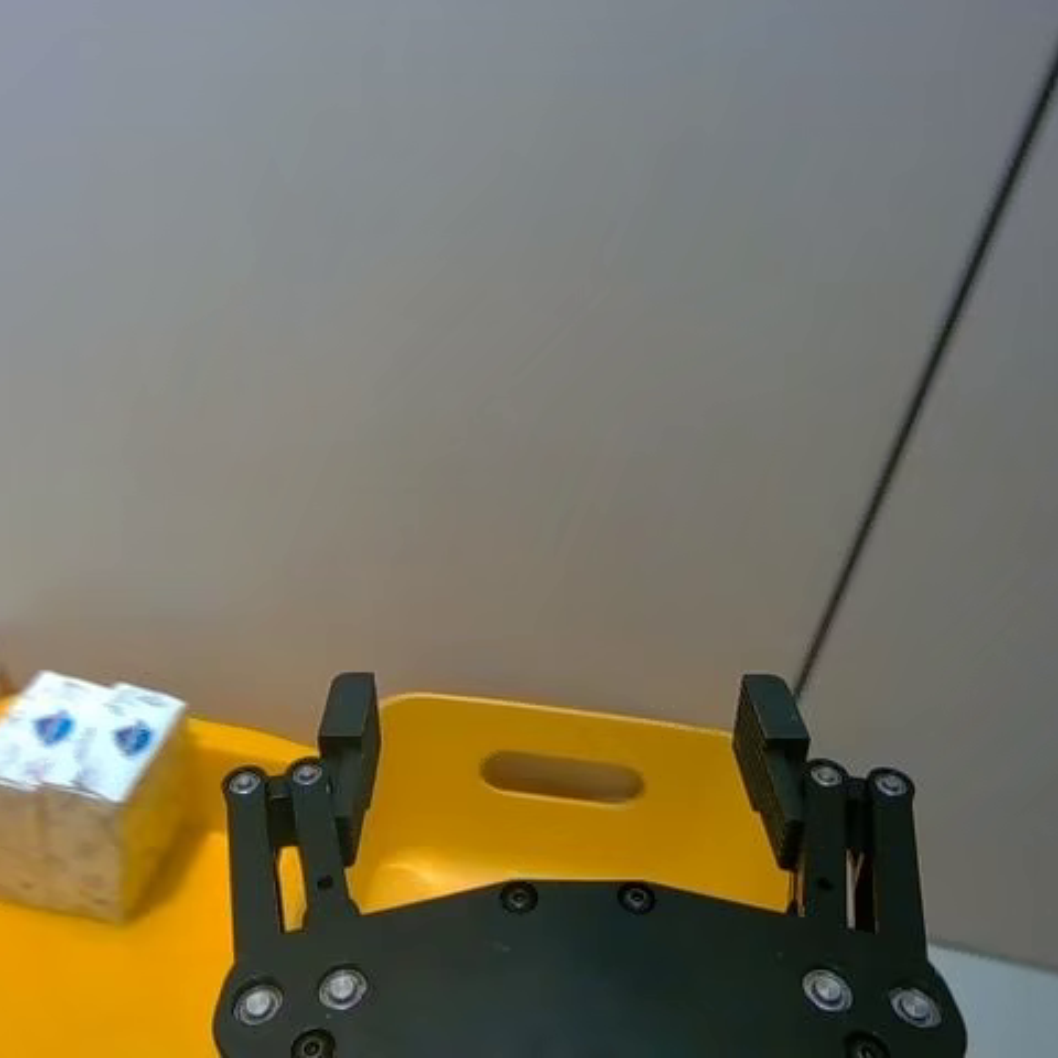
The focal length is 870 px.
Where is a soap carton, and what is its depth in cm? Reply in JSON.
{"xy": [113, 794], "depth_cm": 35.8}
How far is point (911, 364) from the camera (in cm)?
29.4
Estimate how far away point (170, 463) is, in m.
0.38
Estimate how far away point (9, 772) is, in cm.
35.9
